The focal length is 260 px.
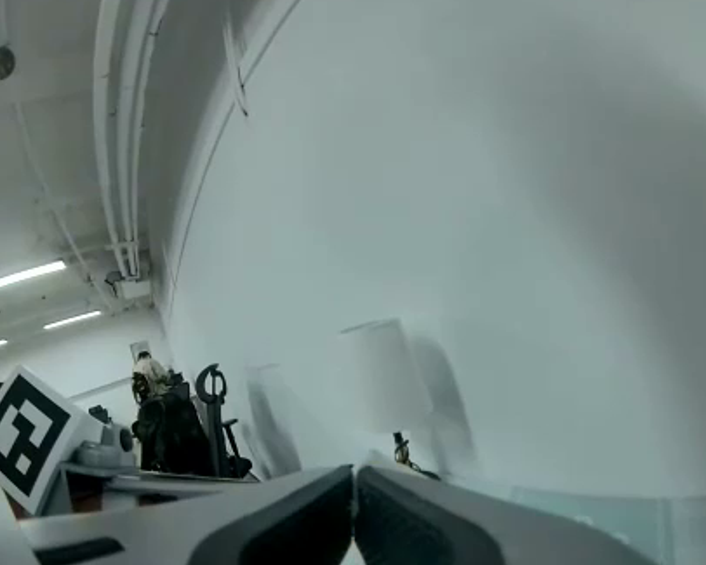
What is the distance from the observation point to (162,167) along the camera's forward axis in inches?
86.22

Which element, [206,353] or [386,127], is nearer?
[386,127]

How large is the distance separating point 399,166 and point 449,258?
0.209 m

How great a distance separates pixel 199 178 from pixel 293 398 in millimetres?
1371

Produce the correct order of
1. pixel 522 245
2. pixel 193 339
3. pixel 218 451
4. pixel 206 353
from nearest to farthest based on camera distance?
pixel 522 245 < pixel 218 451 < pixel 206 353 < pixel 193 339

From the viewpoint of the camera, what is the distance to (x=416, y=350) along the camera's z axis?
516mm

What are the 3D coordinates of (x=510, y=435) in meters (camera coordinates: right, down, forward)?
(0.287, 0.264, 0.375)

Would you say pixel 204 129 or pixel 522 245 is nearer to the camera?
pixel 522 245

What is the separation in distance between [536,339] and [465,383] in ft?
0.512

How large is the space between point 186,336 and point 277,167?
2482mm

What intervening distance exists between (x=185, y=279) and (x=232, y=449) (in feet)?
4.869

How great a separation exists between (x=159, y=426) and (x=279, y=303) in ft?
3.992

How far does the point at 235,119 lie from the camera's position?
3.383ft

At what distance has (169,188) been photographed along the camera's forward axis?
2.085 meters

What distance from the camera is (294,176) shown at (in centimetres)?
76.4

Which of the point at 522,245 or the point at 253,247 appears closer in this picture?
the point at 522,245

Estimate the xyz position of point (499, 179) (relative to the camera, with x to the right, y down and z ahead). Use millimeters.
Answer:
(225, -166, 377)

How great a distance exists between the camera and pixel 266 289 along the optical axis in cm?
97.3

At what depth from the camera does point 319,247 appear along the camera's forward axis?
717mm

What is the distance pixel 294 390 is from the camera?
93.3 cm

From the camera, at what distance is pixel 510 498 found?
13.11 inches

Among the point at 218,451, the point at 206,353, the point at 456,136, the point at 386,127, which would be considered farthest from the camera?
the point at 206,353

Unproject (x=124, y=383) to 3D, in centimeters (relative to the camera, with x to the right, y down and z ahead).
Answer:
(-522.3, 203.8, 452.6)
